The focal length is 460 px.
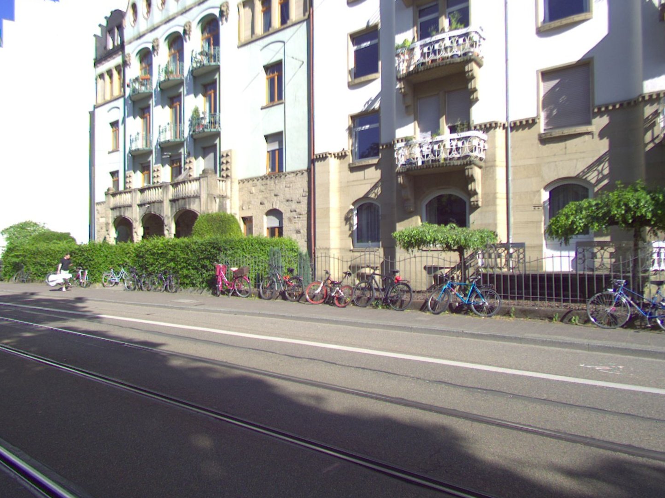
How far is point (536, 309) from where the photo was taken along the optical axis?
1022 cm

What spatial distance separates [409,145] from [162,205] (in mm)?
14061

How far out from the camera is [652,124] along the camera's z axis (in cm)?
1396

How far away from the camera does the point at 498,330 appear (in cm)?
909

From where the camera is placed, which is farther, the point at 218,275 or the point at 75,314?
the point at 218,275

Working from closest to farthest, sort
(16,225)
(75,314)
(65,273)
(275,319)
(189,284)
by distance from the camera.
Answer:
1. (275,319)
2. (75,314)
3. (189,284)
4. (65,273)
5. (16,225)

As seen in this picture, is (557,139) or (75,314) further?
(557,139)

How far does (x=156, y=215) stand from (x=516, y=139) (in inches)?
707

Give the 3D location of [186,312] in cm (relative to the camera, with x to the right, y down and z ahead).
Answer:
(-413, 176, 1276)

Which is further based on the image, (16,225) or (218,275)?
(16,225)

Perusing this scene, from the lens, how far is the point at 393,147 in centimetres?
1889

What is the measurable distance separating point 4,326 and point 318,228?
1307 centimetres

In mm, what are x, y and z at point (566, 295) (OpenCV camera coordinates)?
(5739, 1117, 12051)

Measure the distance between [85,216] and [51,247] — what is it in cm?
1417

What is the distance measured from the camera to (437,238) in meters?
13.0

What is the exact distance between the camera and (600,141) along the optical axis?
15038mm

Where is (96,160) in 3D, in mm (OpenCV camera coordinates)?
(-17175, -6290, 32030)

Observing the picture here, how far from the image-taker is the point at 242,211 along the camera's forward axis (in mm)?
23600

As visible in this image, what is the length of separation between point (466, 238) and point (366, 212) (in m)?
7.93

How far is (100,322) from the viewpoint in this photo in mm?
10396

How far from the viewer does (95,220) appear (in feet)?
105

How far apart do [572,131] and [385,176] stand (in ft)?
21.7

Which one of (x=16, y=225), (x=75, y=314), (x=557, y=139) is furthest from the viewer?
(x=16, y=225)
